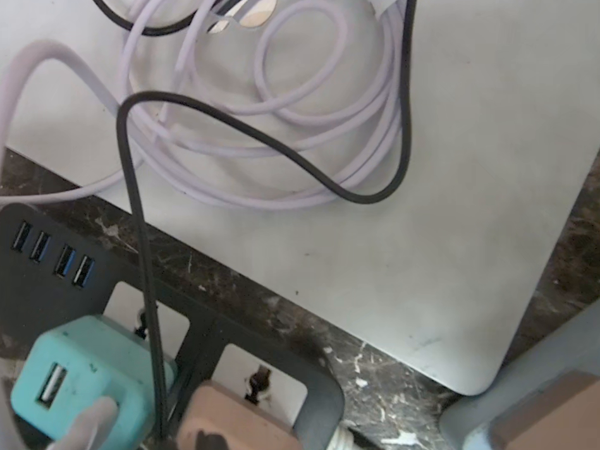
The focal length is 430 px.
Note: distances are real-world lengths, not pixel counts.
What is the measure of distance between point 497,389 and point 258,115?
0.446 feet

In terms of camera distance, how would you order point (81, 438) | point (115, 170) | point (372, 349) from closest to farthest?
1. point (81, 438)
2. point (115, 170)
3. point (372, 349)

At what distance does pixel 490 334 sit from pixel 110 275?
0.150 m

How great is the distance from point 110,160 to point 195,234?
0.050 m

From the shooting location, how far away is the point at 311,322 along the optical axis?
7.74 inches

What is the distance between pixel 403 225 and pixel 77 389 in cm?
13.6

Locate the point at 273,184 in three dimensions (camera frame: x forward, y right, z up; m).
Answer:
(0.184, -0.013, 0.016)

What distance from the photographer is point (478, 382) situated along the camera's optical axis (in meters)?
0.188

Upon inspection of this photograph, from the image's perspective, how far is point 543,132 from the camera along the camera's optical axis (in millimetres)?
197

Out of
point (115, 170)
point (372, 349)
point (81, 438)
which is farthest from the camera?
point (372, 349)

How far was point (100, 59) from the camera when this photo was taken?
180mm

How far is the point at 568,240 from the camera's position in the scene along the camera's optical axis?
0.209 m

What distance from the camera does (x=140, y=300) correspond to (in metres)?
0.158

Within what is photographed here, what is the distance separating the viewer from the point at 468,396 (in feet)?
0.639

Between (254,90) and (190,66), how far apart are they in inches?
1.18

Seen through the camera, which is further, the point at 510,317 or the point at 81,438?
the point at 510,317

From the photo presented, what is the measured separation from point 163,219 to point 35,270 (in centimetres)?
5.8

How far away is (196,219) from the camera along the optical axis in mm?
181

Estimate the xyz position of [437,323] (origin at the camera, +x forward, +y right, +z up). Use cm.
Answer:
(18.8, 5.0, -3.6)

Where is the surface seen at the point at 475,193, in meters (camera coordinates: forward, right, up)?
(0.192, 0.066, 0.012)

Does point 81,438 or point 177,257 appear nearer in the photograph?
point 81,438

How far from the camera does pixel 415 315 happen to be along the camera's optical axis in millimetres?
187
